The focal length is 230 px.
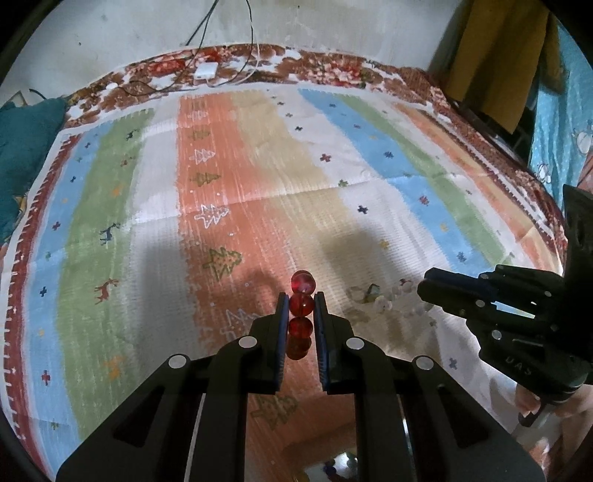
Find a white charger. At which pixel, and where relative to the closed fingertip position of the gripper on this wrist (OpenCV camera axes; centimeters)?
(205, 70), offset (-30.1, -59.1, 39.2)

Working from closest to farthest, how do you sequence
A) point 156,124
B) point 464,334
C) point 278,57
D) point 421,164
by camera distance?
point 464,334, point 156,124, point 421,164, point 278,57

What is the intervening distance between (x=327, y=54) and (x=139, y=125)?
784mm

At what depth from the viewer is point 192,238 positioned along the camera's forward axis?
232mm

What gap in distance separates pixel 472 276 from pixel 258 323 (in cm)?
33.4

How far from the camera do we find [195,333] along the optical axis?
17.8cm

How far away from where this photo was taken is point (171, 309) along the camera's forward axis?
185 mm

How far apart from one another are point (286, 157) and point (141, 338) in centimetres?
31.5

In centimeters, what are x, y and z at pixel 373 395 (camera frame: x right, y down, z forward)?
(2.1, 4.3, 5.3)

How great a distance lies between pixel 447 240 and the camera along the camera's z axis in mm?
304

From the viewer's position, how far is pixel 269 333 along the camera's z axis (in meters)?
0.087

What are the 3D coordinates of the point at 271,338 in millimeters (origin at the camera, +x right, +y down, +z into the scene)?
(-11, 37, 84)

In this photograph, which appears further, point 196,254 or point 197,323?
point 196,254

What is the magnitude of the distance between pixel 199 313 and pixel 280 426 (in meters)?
0.125

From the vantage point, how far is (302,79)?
1.927 ft

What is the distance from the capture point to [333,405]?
16.3 cm

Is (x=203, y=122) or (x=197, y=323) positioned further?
(x=203, y=122)

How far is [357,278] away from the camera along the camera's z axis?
24.1cm

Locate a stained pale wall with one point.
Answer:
(148, 29)
